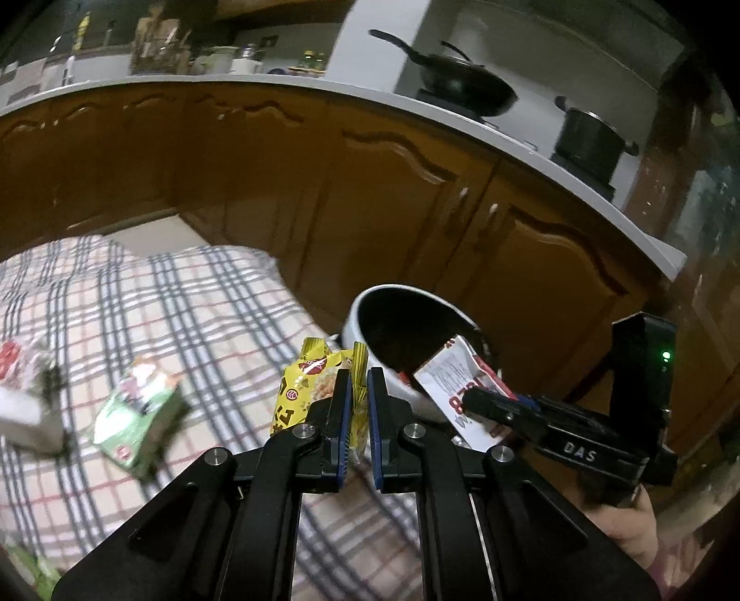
1. Can you measure the green wrapper near x=139, y=416 to the carton near x=458, y=393 (centimetres)? No need to be exact. Leave out the unit.
23
2. Let me check the distance from the yellow snack wrapper near x=315, y=389 to the wok near x=463, y=83. Measure in centimetres. No need to be exact. Leave out the unit.
86
3. Which object lies further away from the lens, the wok near x=463, y=83 or point x=305, y=66?
point x=305, y=66
4. please estimate depth for point x=183, y=162
Measure in centimetres. No need to be exact. Leave out the unit.
108
5. Tell me how far it is between the checked cloth near x=185, y=315 and the white bin near x=356, y=319. Measure in centimetres. No need to be exact. Leave out the unit.
18
6. Is the carton near x=458, y=393 at a shallower depth than the yellow snack wrapper near x=315, y=389?
No
